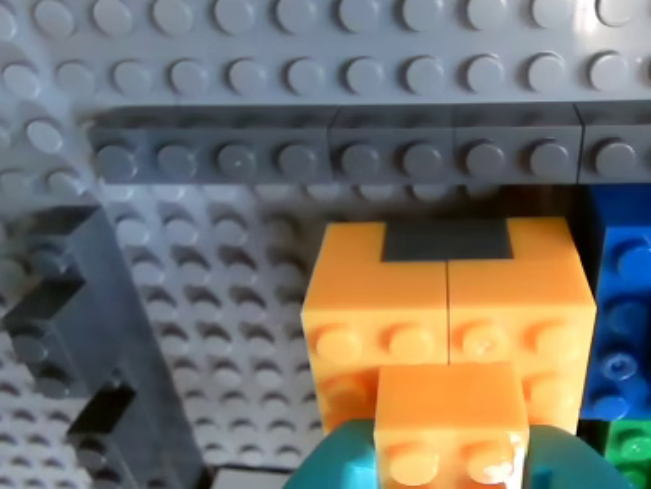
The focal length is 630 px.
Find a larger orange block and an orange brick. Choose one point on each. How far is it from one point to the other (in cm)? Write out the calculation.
Larger orange block: pixel (372, 312), depth ≈ 7.2 cm
Orange brick: pixel (452, 428), depth ≈ 6.9 cm
Difference across the image ≈ 1.6 cm
Depth difference = 7.2 - 6.9 = 0.3 cm
Total distance = sqrt(difference across the image^2 + depth difference^2) = sqrt(1.6^2 + 0.3^2) = 1.6 cm
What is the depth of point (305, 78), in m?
0.082
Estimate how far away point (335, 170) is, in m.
0.080
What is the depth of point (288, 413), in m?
0.123
